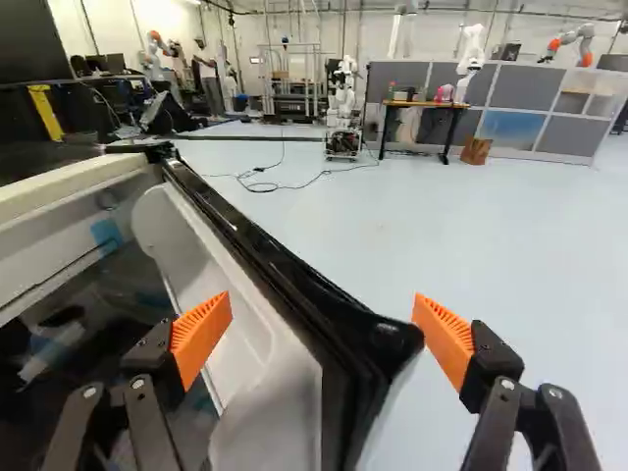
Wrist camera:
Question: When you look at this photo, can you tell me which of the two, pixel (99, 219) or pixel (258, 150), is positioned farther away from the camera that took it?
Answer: Pixel (258, 150).

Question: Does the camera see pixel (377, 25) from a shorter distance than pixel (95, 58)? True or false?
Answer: False

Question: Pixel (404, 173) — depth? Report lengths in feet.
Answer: It's about 9 feet away.

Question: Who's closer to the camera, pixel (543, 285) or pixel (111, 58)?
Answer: Pretty sure it's pixel (543, 285).

